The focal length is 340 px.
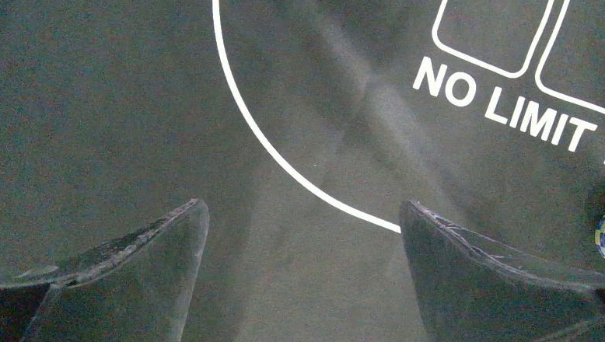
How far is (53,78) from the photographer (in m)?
0.208

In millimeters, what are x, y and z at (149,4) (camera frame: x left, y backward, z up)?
(96, -210, 105)

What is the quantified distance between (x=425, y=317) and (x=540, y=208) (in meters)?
0.169

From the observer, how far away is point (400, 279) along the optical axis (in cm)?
22.6

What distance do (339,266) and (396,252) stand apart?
0.132 ft

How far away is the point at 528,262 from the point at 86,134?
236 millimetres

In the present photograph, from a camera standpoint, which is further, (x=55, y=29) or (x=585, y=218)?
(x=585, y=218)

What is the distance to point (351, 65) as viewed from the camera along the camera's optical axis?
21.8 centimetres

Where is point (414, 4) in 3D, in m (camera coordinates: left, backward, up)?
(-0.074, -0.218, 0.110)

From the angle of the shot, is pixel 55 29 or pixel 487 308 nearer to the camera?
pixel 487 308

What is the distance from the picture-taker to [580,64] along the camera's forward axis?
0.226 metres

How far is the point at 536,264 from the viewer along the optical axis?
7.8 cm

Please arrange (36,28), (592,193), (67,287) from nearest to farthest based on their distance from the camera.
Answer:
(67,287), (36,28), (592,193)

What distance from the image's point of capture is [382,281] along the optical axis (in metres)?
0.225

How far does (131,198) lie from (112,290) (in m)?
0.151

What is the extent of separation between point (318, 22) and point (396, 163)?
0.105 metres

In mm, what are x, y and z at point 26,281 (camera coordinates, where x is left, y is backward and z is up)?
(53, -65, -22)

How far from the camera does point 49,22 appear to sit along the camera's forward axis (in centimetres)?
20.7

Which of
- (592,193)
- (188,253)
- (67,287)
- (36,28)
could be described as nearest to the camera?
(67,287)

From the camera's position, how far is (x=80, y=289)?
0.067m

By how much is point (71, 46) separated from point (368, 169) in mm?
204

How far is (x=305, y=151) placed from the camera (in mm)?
219

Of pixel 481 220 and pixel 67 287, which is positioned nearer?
pixel 67 287
